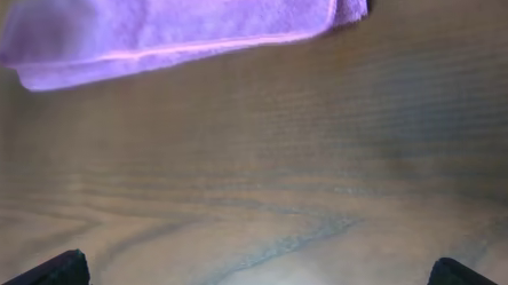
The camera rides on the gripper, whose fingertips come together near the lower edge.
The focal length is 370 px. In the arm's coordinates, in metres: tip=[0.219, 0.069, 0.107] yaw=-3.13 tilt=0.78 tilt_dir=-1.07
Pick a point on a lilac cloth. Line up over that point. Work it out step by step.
Lilac cloth: pixel (169, 5)
Going straight down, the gripper lands at: (350, 261)
Gap right in the image ≈ -0.120 m
Gap up in the image ≈ 0.181 m
Image right, in the arm's axes = (cos(yaw), sin(yaw)) = (cos(-3.13), sin(-3.13)) = (-1.000, -0.012)
Image up, in the arm's axes = (-sin(yaw), cos(yaw)) = (0.012, -1.000)
Move = gap right × image right + gap up × image up = -0.120 × (-1.000, -0.012) + 0.181 × (0.012, -1.000) = (0.122, -0.180) m
New position = tip + move = (0.219, 0.069) + (0.122, -0.180) = (0.341, -0.111) m
Length of the move = √(0.122² + (-0.180)²) = 0.217 m
Already lined up (within 0.02 m)? 0.217 ≥ 0.02, so no
